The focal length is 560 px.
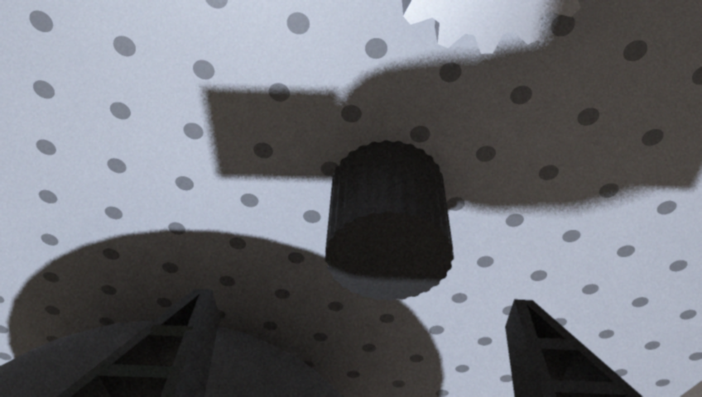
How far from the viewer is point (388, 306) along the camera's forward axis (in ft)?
0.716

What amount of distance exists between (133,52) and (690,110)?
0.154m

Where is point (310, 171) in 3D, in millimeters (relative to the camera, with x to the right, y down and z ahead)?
(-13, -8, 177)

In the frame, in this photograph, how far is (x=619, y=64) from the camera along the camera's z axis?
0.491 feet

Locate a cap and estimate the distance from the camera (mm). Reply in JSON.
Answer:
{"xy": [388, 222], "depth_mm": 146}

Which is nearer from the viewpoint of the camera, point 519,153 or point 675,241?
point 519,153

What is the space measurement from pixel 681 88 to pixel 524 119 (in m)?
0.042

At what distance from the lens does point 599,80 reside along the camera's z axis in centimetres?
15.3

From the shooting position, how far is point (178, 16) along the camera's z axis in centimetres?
14.5

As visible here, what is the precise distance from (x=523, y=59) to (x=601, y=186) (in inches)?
2.11

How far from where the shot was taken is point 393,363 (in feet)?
0.799

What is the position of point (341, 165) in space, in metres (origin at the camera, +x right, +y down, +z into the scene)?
(-0.003, -0.010, 0.170)

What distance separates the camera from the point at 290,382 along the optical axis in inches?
7.15

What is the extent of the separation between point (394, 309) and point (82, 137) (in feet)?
0.413

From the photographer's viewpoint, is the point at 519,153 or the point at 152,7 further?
the point at 519,153

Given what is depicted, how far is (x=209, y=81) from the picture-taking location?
0.157 m

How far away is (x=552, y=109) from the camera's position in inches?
6.26

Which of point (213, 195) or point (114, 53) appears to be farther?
point (213, 195)
